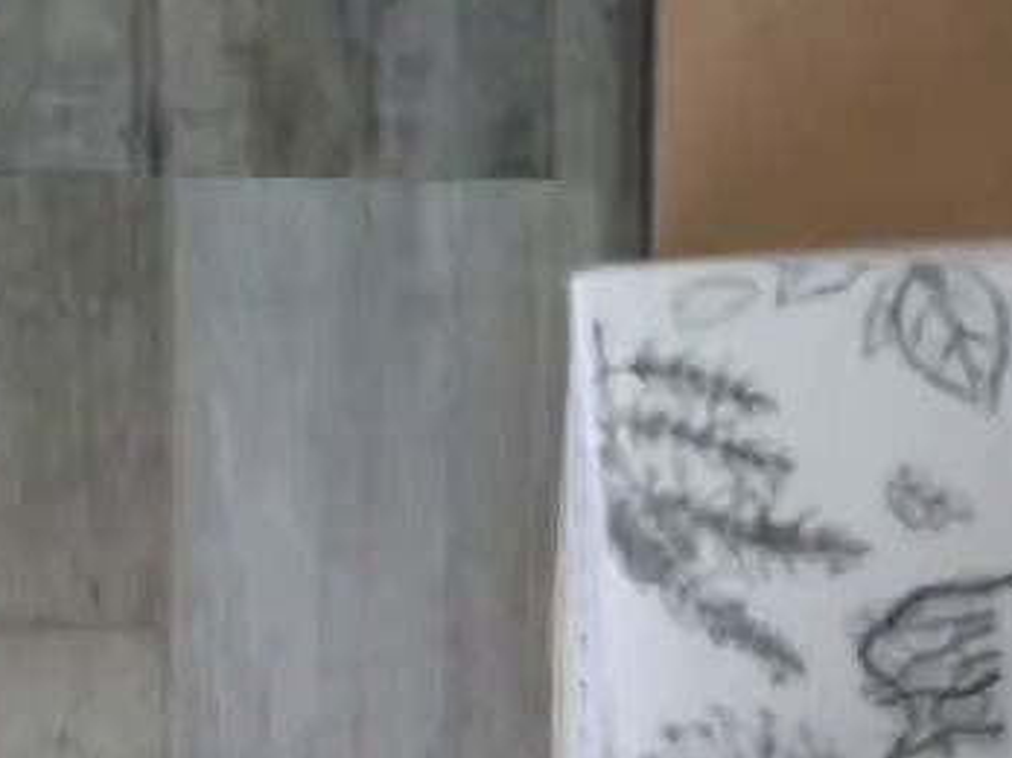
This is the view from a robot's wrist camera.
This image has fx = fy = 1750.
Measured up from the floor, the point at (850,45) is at 7 cm.
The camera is 38 cm above the floor.
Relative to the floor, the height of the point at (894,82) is 7 cm.
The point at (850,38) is 7 cm above the floor.
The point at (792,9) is 7 cm above the floor.
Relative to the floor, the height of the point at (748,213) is 7 cm.
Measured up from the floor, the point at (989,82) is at 7 cm.
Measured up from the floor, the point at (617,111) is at 0 cm.
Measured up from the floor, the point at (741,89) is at 7 cm.
